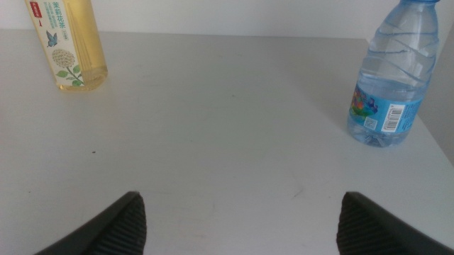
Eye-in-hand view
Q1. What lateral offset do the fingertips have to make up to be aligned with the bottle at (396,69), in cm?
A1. 14.7 right

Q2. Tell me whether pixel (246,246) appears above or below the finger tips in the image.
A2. below

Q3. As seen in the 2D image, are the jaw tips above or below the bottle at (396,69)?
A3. below

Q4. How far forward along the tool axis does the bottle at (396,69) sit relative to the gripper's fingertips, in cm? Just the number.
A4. 19.6

